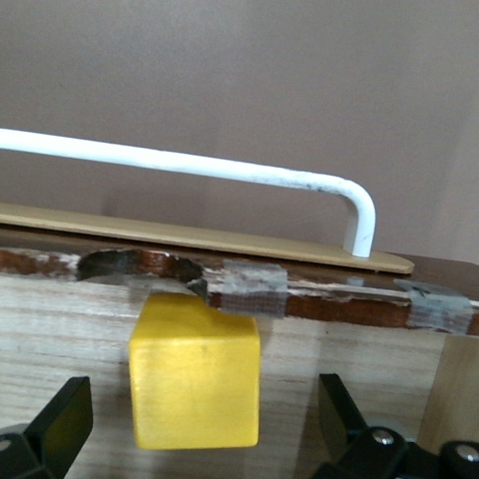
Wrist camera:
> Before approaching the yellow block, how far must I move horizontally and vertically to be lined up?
3 mm to the left, then 23 mm up.
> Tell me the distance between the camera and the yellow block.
~136 mm.
